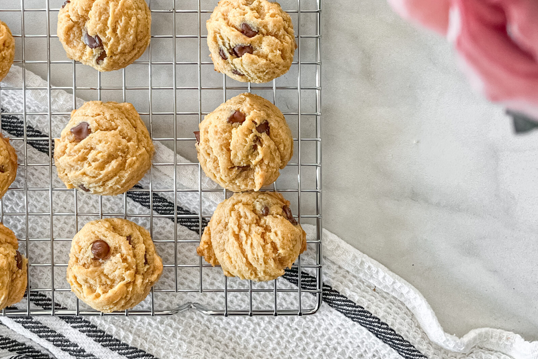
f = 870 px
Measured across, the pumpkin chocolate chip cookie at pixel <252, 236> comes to 2.2 inches.
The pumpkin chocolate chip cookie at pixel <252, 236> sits 18.0 inches from the camera.
